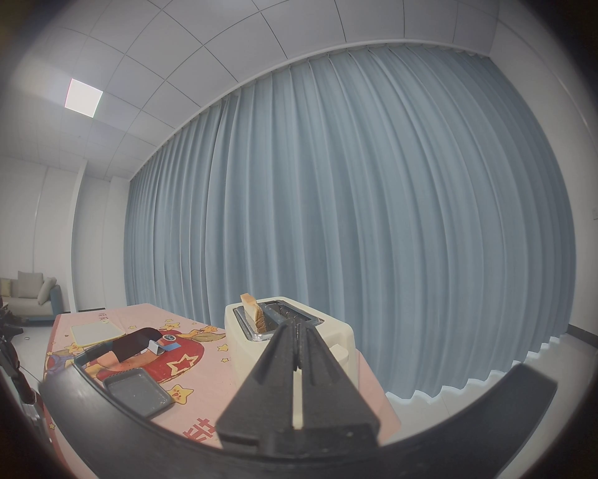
The actual distance between the spot at column 220, row 186 and the spot at column 196, row 209 is close to 0.33 m.
Between the spot at column 379, row 118 and the spot at column 334, row 333, the one that lies farther from the camera is the spot at column 379, row 118.
Looking through the camera, the spot at column 431, row 163 is about 0.74 m away.
The range from the camera to the spot at column 220, row 186 is 1.27 m.
Along the camera's viewing axis, the spot at column 233, row 110 is 1.40 m out.
Taking depth into account, the spot at column 334, row 333 and the spot at column 431, row 163 are 1.10 m apart.
Measured point to point, the spot at column 233, row 110 and the spot at column 379, row 118 are 1.48 m apart.
The camera is separated from the spot at column 196, row 209 by 1.34 m.
